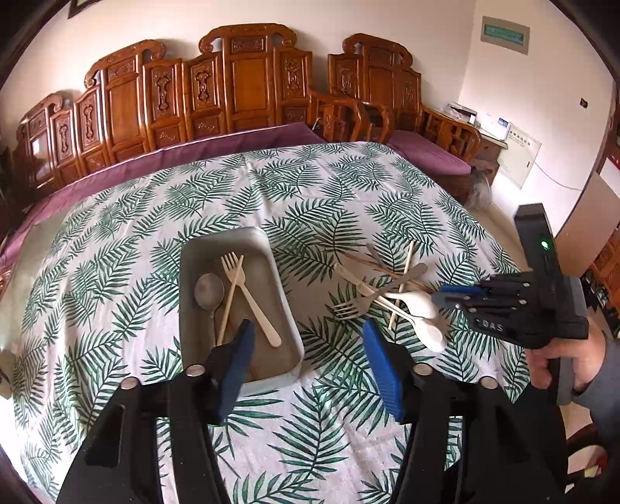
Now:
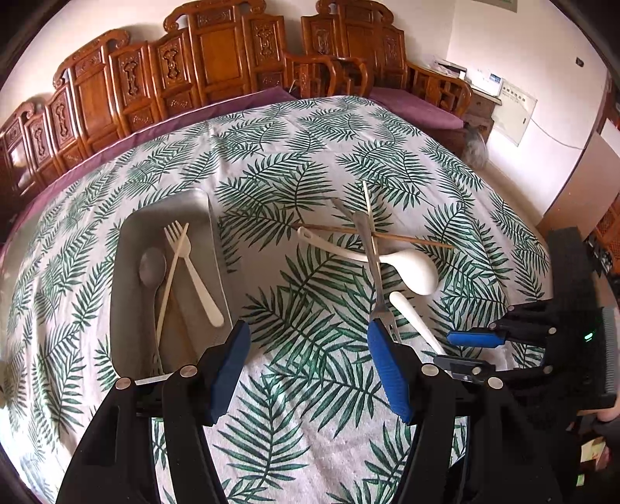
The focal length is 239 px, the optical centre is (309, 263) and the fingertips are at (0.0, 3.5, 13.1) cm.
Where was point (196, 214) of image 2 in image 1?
[252, 249]
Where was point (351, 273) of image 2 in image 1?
[380, 309]
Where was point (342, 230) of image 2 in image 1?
[373, 273]
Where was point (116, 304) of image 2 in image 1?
[182, 323]
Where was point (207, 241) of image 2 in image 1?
[259, 273]
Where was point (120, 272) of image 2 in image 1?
[182, 293]
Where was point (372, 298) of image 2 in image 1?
[396, 329]
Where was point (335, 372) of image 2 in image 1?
[369, 384]
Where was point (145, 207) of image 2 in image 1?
[200, 234]
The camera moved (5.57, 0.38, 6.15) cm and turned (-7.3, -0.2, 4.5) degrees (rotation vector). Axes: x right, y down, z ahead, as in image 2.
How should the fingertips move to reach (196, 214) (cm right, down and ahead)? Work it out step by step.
In image 1: (252, 249)
Lens distortion: too large to triangulate
Depth ≈ 27.6 cm
Right of the camera ≈ -14.5 cm
Down from the camera ≈ -6.3 cm
From the fingertips = (right, down, depth) - fingertips = (-14.5, -6.3, 27.6) - (0.0, 3.5, 13.1) = (-14.5, -9.8, 14.5) cm
Would closing now pinch that exact spot? no
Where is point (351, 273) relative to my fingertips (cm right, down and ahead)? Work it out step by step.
In image 1: (380, 309)
Lens distortion: too large to triangulate
Depth ≈ 25.6 cm
Right of the camera = (x - centre x) * depth / focal length = (351 - 309) * 25.6 / 239 = 4.5 cm
Down from the camera = (y - centre y) * depth / focal length = (273 - 263) * 25.6 / 239 = 1.1 cm
From the fingertips = (right, down, depth) - fingertips = (4.5, 1.1, 25.6) - (0.0, 3.5, 13.1) = (4.5, -2.4, 12.5) cm
Would closing now pinch that exact spot? no
